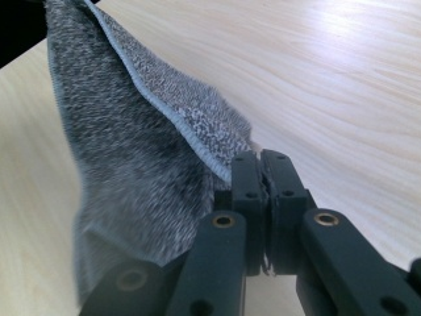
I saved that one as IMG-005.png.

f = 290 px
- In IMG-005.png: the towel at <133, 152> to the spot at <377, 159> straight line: 0.191 m.
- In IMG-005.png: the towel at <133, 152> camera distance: 0.230 m.
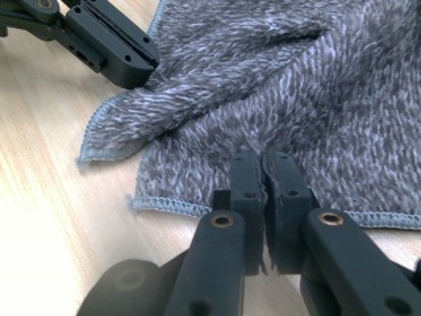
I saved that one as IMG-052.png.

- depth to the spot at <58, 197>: 0.128 m.
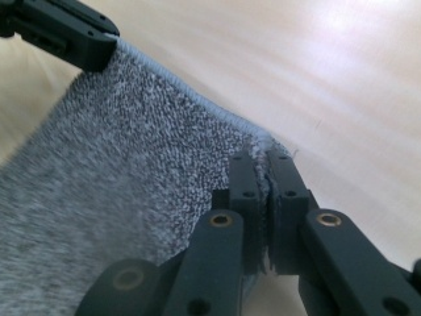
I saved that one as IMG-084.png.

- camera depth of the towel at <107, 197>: 0.123 m.
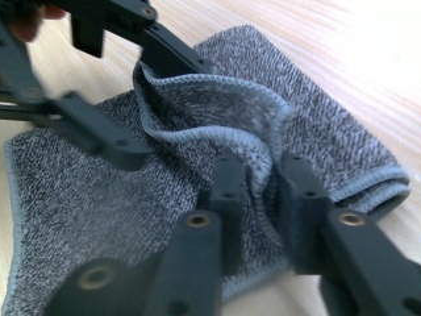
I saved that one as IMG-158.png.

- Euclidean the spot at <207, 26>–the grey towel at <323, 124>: 0.155 m.
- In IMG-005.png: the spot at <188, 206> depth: 0.215 m.
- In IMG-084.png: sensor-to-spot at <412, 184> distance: 0.115 m.
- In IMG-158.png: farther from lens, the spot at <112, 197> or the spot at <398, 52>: The spot at <398, 52>.
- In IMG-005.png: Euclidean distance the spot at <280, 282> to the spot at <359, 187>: 0.091 m.
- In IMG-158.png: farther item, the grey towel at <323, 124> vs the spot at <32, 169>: The spot at <32, 169>.
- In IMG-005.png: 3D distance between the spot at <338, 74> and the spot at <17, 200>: 0.359 m.
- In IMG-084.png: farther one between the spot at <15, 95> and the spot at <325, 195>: The spot at <15, 95>.
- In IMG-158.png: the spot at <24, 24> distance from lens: 0.151 m.
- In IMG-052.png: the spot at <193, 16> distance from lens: 0.162 m.
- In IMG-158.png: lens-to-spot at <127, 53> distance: 0.251 m.
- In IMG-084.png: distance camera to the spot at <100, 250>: 0.106 m.
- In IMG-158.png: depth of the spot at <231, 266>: 0.078 m.
